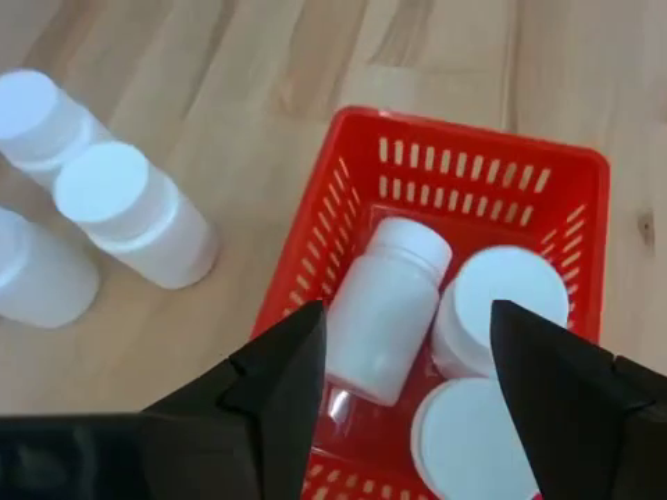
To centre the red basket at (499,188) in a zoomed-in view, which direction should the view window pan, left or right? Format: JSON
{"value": "right"}
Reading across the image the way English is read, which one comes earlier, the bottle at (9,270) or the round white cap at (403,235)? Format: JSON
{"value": "the bottle"}
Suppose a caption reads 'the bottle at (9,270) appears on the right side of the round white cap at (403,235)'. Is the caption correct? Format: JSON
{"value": "no"}
